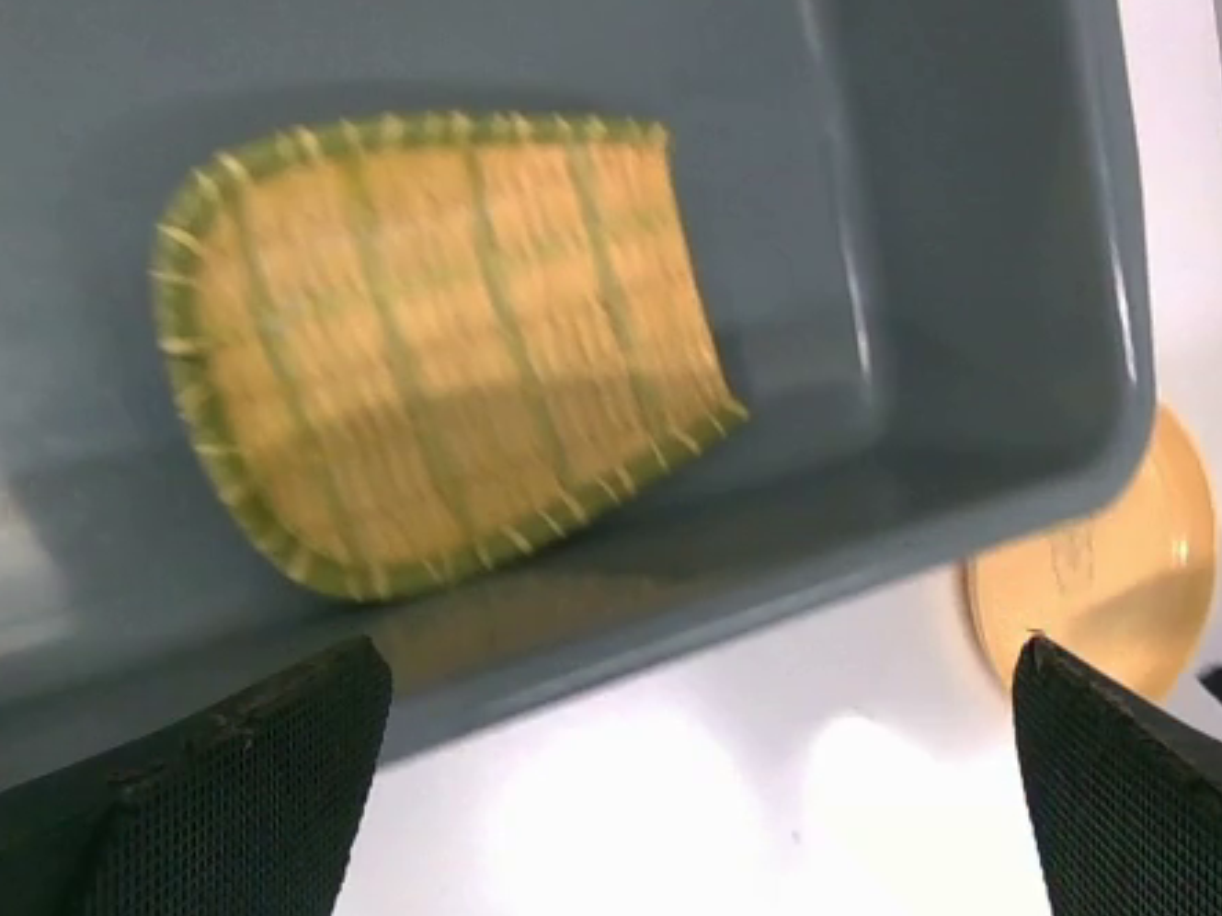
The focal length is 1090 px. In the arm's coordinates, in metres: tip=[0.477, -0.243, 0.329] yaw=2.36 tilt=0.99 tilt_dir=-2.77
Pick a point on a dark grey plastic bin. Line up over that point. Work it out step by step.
Dark grey plastic bin: at (958, 188)
Where the gripper would land: (317, 564)
Offset right in the picture: about 0.260 m
Offset up in the picture: about 0.162 m
Picture right, in the arm's axes = (cos(yaw), sin(yaw)) = (cos(2.36), sin(2.36)) = (-0.710, 0.704)
Picture up, in the arm's axes = (-sin(yaw), cos(yaw)) = (-0.704, -0.710)
Move = offset right * picture right + offset up * picture up = 0.260 * (-0.710, 0.704) + 0.162 * (-0.704, -0.710) = (-0.299, 0.068) m
Goal = tip + move = (0.477, -0.243) + (-0.299, 0.068) = (0.178, -0.175) m
Length of the move = sqrt((-0.299)^2 + 0.068^2) = 0.307 m
Lined up to begin with (within 0.02 m)? 0.307 >= 0.02, so no
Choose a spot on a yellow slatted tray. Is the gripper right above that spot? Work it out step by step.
Yellow slatted tray: at (437, 340)
Where the gripper would land: (317, 564)
Offset right in the picture: about 0.044 m
Offset up in the picture: about 0.083 m
Picture right, in the arm's axes = (cos(yaw), sin(yaw)) = (cos(2.36), sin(2.36)) = (-0.710, 0.704)
Picture up, in the arm's axes = (-sin(yaw), cos(yaw)) = (-0.704, -0.710)
Move = offset right * picture right + offset up * picture up = 0.044 * (-0.710, 0.704) + 0.083 * (-0.704, -0.710) = (-0.090, -0.028) m
Goal = tip + move = (0.477, -0.243) + (-0.090, -0.028) = (0.387, -0.271) m
Length of the move = sqrt((-0.090)^2 + (-0.028)^2) = 0.094 m
Lined up (within 0.02 m)? 0.094 >= 0.02, so no
